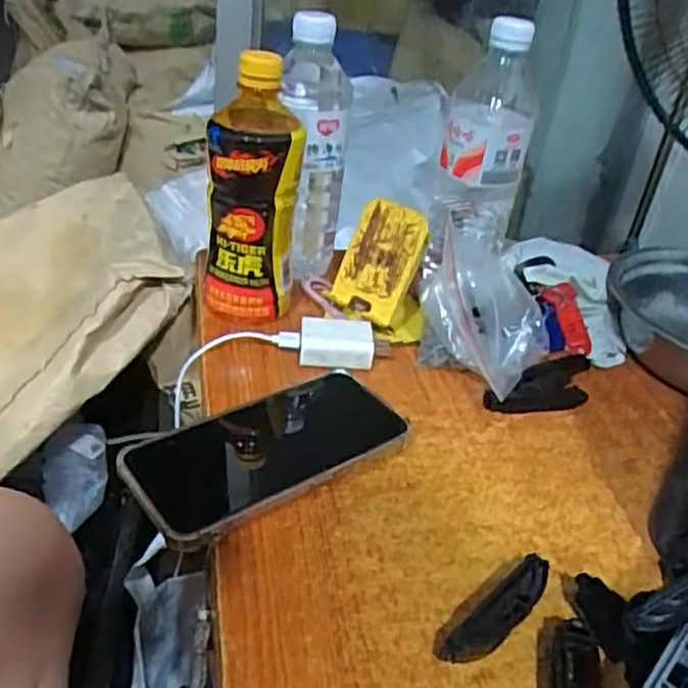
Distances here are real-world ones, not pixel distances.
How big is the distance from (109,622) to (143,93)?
1.057m

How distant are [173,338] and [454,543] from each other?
437 millimetres

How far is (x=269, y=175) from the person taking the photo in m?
0.485

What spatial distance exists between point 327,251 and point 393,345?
0.426 feet

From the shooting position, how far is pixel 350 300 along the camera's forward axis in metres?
0.563

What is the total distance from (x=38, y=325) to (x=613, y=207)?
119.9cm

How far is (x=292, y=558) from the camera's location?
370mm

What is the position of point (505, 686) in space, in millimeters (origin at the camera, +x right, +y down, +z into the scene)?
(74, 156, 322)

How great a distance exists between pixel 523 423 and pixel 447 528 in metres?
0.119

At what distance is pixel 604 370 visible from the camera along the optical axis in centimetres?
55.4

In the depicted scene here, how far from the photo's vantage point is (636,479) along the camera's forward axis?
45.3 cm

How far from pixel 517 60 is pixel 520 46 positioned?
2.0 centimetres

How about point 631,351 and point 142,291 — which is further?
point 142,291

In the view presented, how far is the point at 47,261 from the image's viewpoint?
2.440 ft

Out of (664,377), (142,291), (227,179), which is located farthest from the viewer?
(142,291)

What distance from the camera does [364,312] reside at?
1.839 feet

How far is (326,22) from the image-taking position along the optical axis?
49.6 centimetres

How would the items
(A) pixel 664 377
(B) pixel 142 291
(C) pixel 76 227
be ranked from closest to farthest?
(A) pixel 664 377, (B) pixel 142 291, (C) pixel 76 227

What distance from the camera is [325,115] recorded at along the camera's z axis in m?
0.545

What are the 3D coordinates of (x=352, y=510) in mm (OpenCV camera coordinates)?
(5, 95, 404)

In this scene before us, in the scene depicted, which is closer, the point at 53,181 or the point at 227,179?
the point at 227,179

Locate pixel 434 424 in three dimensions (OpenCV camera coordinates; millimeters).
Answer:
(61, 54, 476)
